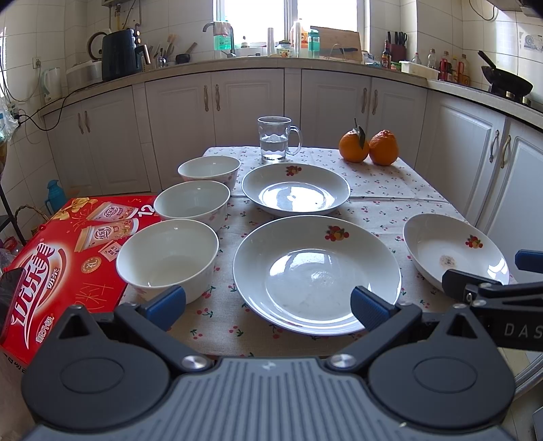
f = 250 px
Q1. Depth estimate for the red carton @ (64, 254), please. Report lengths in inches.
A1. 13.6 inches

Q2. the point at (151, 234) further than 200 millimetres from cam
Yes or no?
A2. yes

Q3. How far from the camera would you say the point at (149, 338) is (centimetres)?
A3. 6.8 centimetres

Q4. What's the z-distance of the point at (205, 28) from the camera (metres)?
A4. 1.128 metres

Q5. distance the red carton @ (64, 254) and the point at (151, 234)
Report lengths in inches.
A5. 9.6 inches

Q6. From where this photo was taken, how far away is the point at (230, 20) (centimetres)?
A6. 131.3 centimetres

